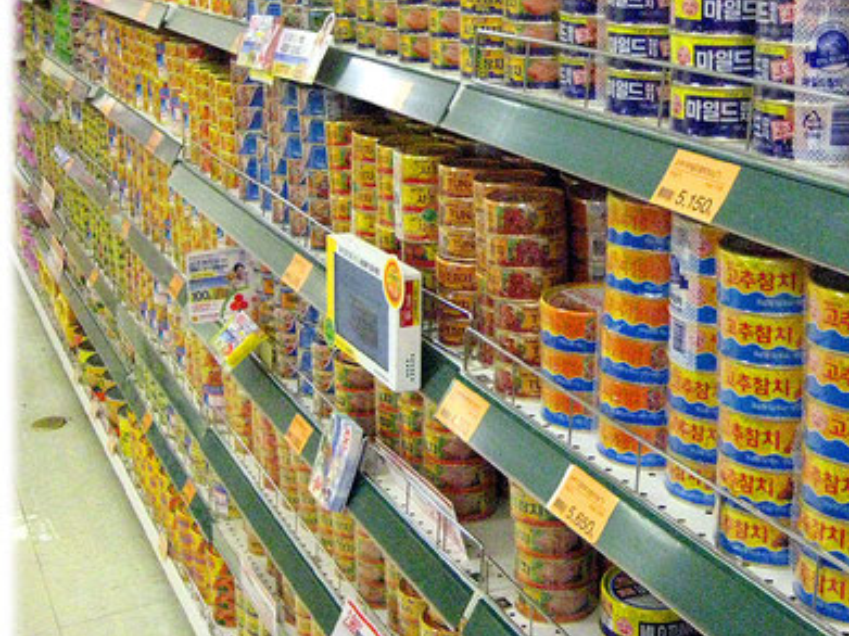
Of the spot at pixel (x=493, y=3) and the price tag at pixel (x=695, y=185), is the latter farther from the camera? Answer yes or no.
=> no
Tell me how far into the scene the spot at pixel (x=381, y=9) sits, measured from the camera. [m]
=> 1.65 m
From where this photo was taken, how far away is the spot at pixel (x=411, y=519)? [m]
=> 1.61 m
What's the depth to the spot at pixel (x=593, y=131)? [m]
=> 1.22 m
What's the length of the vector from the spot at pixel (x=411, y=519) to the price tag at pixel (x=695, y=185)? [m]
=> 0.63 m
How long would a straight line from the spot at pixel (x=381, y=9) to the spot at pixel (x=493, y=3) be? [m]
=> 0.27 m
